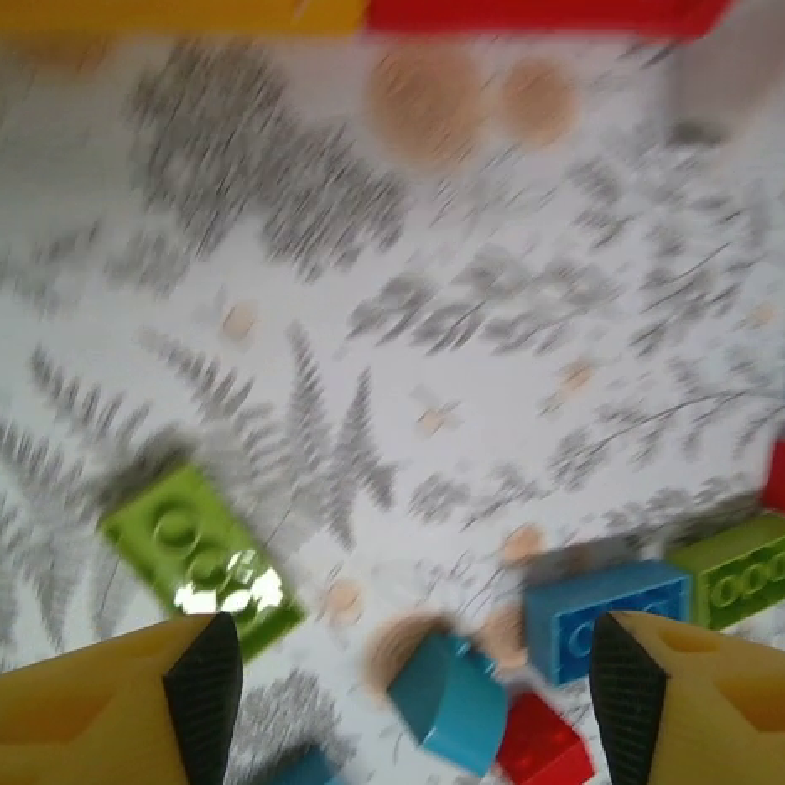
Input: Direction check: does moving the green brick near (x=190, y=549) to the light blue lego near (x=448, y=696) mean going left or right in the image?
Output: right
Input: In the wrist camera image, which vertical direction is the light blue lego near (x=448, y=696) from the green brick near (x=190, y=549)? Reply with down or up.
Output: down
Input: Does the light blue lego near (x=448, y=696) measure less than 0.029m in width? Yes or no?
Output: no
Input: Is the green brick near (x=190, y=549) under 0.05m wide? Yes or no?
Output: yes
